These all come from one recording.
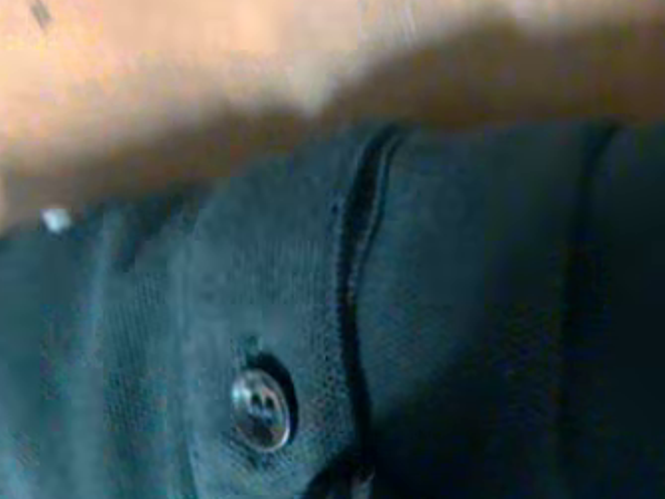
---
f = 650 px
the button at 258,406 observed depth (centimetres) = 9.4
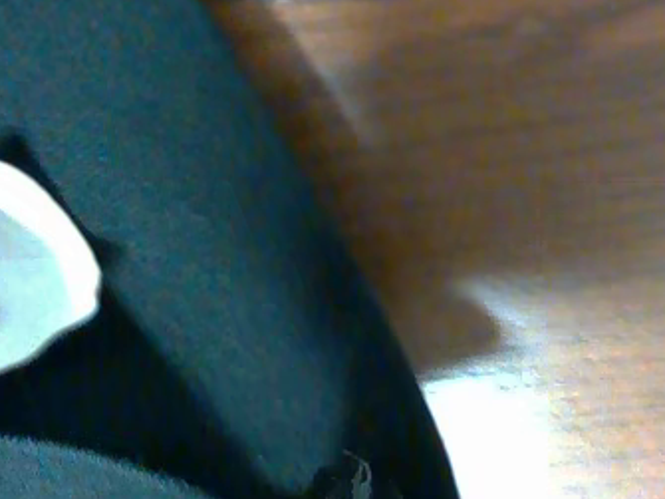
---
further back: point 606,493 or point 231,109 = point 606,493
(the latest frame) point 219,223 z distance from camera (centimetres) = 10.1
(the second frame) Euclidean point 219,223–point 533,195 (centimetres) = 5.1
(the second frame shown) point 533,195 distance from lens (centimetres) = 10.5
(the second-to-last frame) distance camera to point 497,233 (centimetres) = 8.7
